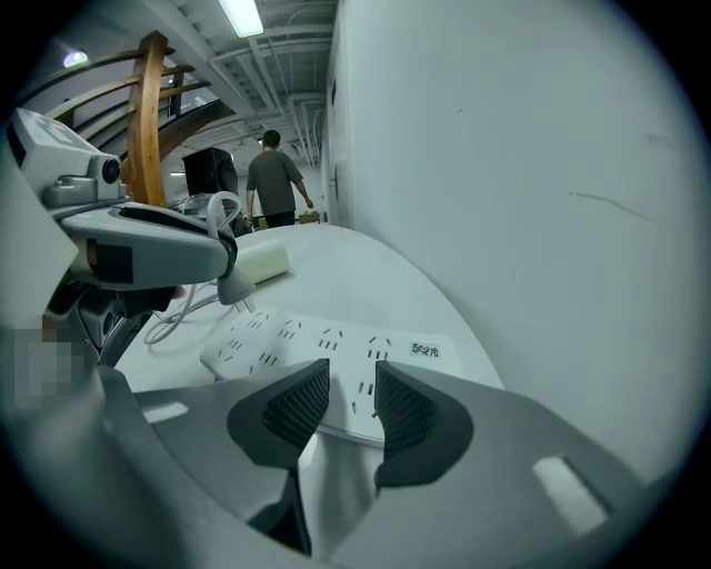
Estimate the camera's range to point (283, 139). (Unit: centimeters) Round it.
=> Approximately 299 centimeters.
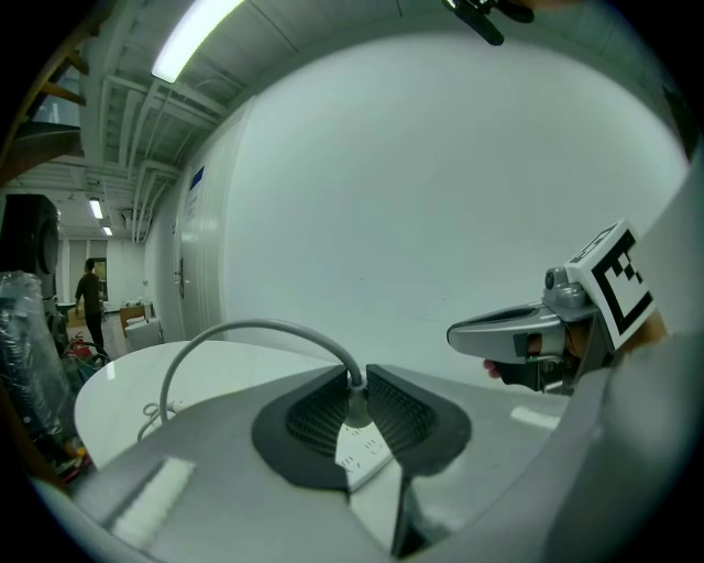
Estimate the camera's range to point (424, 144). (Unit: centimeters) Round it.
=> Approximately 33 centimeters.
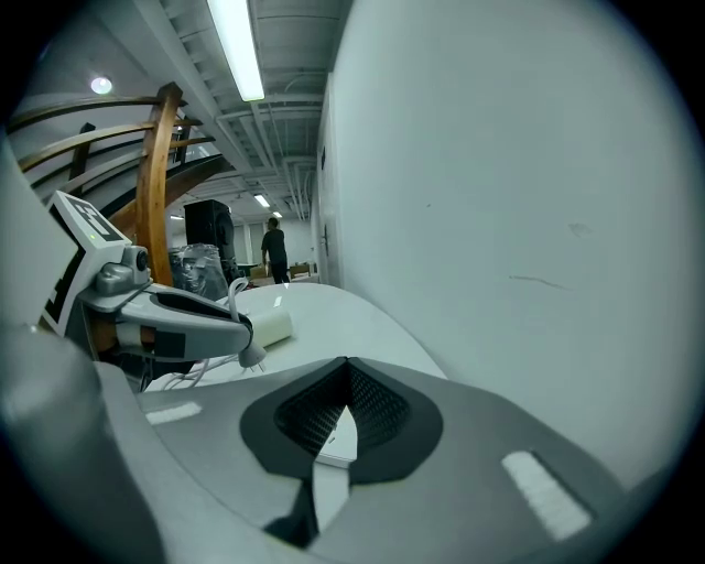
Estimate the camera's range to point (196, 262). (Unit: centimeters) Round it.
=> Approximately 113 centimeters.
